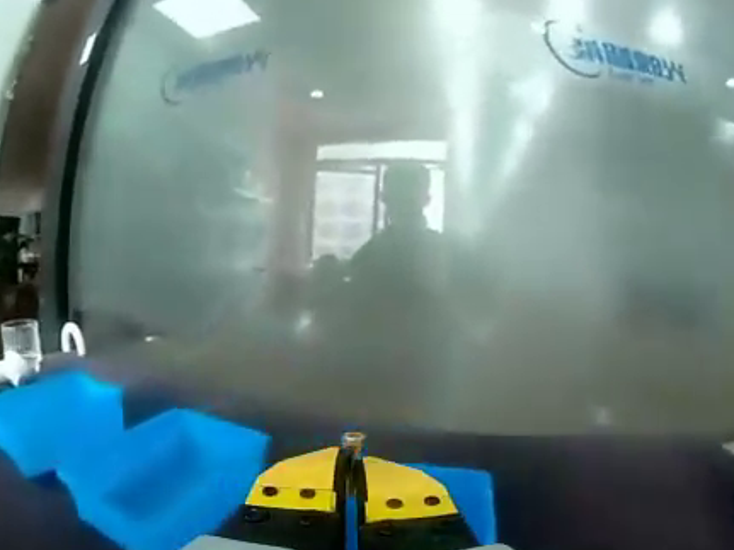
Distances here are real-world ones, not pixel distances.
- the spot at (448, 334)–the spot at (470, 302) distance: 48 mm
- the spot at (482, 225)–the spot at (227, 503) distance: 391 mm
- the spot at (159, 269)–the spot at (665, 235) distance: 777 mm
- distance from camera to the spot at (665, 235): 350 mm
